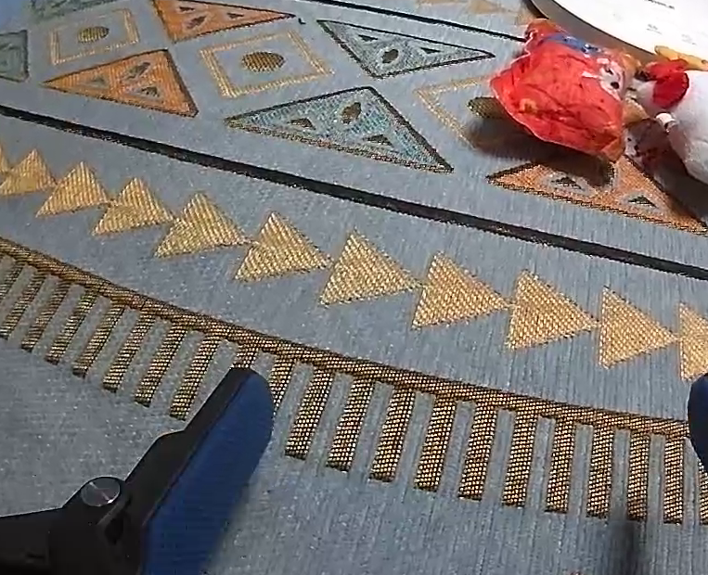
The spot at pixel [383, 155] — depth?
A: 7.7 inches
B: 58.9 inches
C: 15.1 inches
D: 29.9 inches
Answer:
A
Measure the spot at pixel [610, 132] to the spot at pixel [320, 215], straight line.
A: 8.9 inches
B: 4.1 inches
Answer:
B
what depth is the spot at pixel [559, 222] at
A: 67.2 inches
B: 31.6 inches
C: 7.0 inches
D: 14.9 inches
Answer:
C
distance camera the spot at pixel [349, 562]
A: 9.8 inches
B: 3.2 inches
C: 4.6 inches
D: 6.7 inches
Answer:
C
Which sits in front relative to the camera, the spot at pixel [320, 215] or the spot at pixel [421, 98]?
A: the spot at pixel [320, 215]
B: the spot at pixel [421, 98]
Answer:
A
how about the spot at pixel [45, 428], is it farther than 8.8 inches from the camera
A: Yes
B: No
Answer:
B
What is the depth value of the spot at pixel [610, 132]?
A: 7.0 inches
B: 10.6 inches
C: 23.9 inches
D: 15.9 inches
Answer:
A
